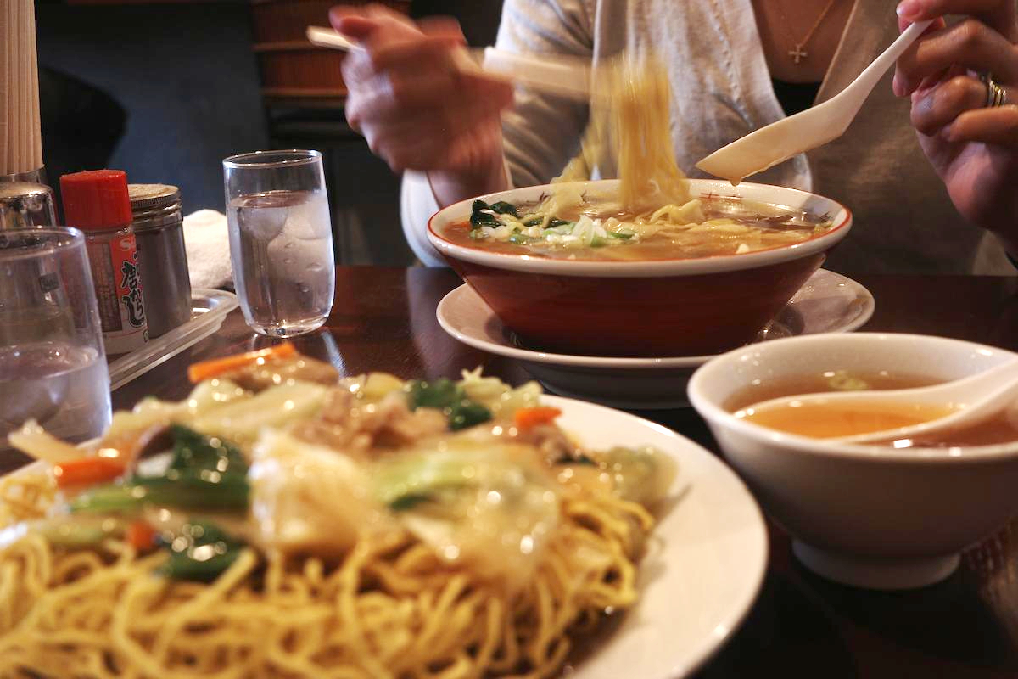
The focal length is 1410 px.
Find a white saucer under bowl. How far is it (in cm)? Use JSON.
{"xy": [647, 373], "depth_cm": 64.3}
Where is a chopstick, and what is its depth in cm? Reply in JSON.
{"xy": [497, 66], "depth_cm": 80.3}
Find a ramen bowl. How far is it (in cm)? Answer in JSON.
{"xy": [641, 286], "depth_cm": 65.1}
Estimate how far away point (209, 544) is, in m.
0.48
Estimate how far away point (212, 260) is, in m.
0.95
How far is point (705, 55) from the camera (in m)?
1.03
